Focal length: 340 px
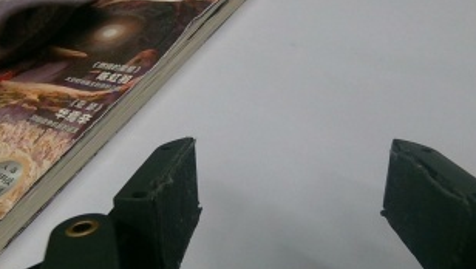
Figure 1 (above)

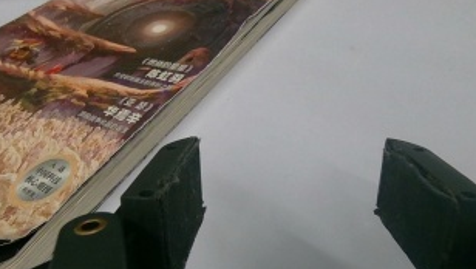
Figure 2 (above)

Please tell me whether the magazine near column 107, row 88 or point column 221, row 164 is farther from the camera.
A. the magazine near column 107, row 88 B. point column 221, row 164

A

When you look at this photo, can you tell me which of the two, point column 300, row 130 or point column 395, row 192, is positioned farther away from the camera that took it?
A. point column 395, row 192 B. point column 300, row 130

B

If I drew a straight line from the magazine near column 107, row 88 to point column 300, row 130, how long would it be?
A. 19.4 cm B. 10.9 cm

B

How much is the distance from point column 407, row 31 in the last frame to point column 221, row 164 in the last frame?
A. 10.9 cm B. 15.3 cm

B

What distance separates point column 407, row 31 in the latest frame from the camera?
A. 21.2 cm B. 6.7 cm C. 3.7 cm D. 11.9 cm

A

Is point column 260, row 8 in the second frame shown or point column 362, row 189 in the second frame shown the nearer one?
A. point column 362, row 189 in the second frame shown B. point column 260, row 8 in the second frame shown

A

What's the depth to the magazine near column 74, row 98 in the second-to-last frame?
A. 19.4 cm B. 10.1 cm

A

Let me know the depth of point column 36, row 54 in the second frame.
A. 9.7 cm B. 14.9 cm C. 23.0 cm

C

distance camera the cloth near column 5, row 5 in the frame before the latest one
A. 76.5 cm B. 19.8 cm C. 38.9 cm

B

